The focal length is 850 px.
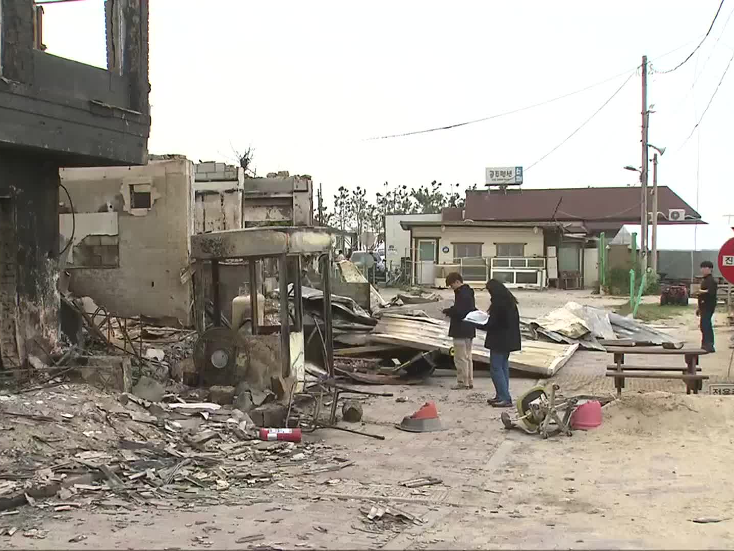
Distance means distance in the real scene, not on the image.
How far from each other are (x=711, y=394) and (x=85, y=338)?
832cm

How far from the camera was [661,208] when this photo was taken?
5445 centimetres

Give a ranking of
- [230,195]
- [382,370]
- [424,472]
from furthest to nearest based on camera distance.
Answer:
[230,195], [382,370], [424,472]

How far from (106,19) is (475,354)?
7886 mm

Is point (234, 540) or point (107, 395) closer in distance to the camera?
point (234, 540)

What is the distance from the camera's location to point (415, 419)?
9890 mm

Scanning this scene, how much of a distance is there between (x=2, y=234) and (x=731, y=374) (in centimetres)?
1137

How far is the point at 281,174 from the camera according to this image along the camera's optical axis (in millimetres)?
23227

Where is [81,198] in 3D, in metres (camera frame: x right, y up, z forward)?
(-5.91, 1.60, 17.24)

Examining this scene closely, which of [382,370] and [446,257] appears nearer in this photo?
[382,370]

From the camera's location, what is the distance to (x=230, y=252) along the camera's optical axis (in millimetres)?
10927

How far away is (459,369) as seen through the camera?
513 inches

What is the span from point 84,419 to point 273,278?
11085mm

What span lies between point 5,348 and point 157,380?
1.95 meters

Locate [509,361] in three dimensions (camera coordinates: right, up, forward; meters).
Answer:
(2.42, -1.47, 14.54)

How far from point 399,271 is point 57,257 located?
114 ft

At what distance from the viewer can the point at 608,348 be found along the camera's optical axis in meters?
12.4

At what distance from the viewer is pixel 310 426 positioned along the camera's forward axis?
9558 mm

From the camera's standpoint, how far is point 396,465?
26.4ft

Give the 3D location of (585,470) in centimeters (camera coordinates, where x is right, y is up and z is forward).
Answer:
(198, -177, 779)

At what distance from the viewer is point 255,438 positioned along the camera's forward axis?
8783 millimetres

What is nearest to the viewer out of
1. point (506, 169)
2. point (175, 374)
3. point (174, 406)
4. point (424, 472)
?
point (424, 472)
